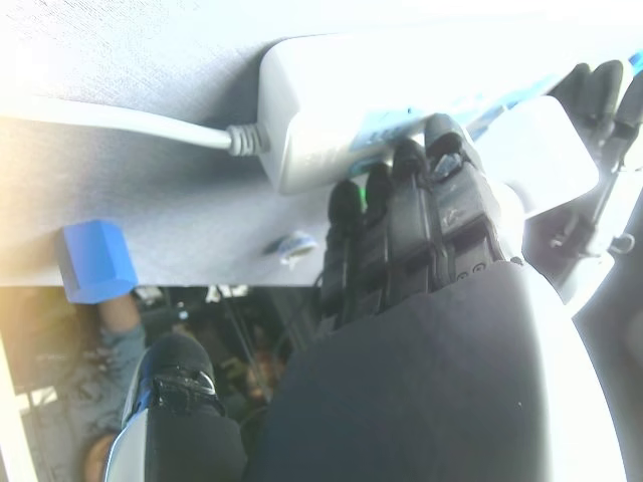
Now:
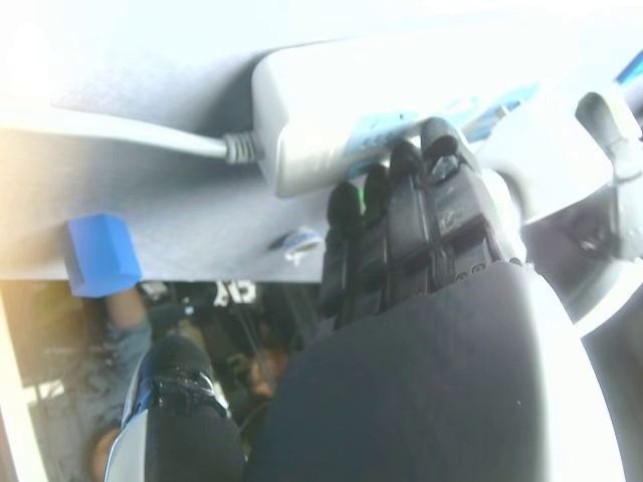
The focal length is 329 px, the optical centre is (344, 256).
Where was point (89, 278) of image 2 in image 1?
[85, 284]
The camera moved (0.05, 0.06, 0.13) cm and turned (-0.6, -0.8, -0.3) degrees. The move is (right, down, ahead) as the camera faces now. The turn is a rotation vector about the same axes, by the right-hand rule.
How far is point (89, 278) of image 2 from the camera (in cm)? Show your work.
In image 1: (85, 284)
Lens distortion: small
Without the rotation = (85, 284) rotated by (0.6, 0.8, 0.3) degrees = (92, 279)
Parallax in x = 92 - 89 = 3 px, too small to triangulate
Depth by eye ≈ 15.7 cm
